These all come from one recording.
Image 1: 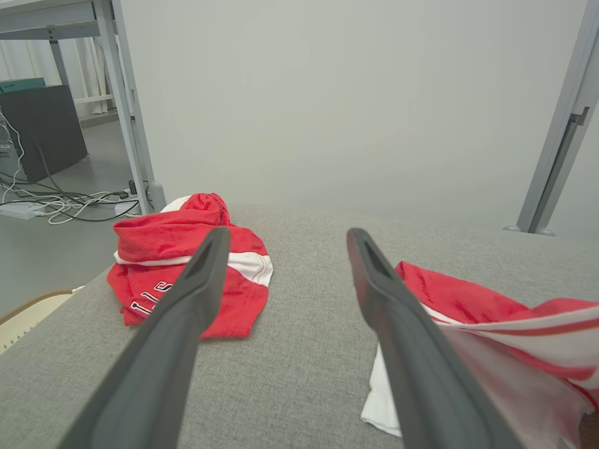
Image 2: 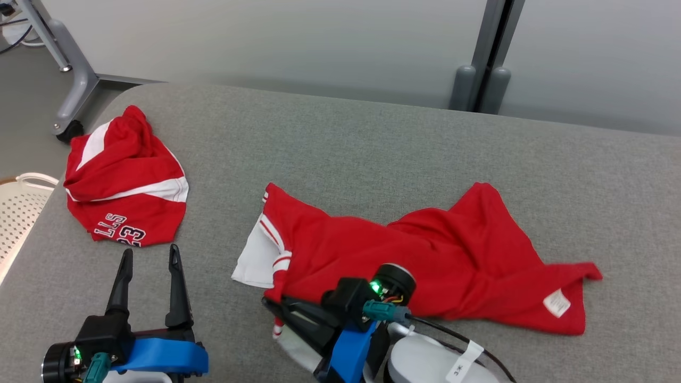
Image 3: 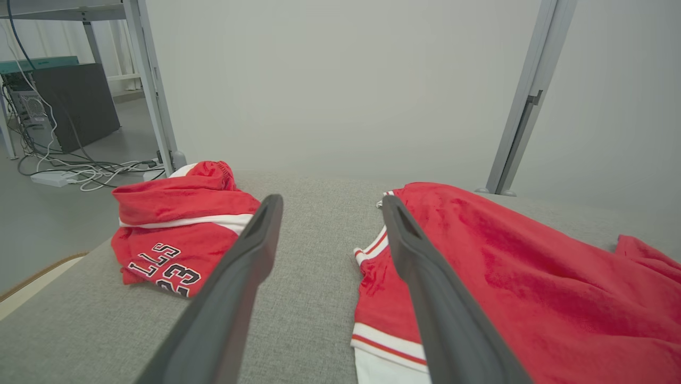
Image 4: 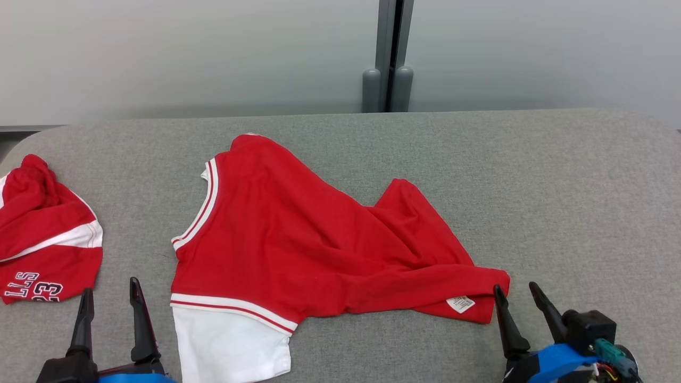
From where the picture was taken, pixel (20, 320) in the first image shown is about 58.4 cm away.
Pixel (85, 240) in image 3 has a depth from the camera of 88.6 cm.
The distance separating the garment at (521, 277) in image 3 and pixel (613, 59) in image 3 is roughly 62.6 cm.
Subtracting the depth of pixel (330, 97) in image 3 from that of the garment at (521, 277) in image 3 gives -45.8 cm.
